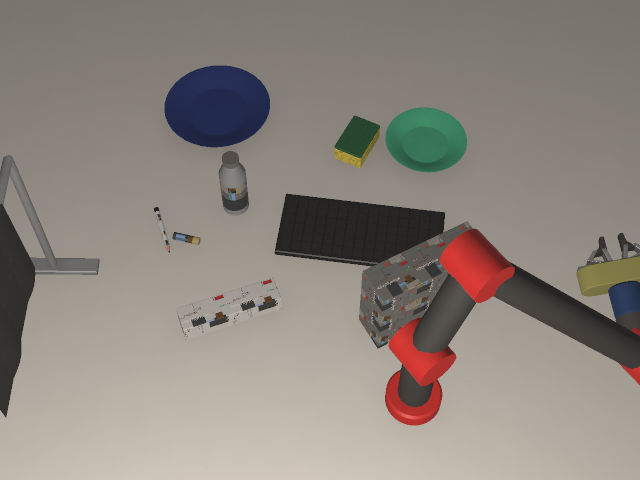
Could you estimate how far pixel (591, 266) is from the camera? That's 1.69 m.
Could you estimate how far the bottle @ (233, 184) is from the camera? That's 1.82 m.
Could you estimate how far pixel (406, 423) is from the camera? That's 1.67 m.
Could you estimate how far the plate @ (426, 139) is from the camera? That's 1.99 m.
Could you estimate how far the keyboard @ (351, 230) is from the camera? That's 1.87 m.
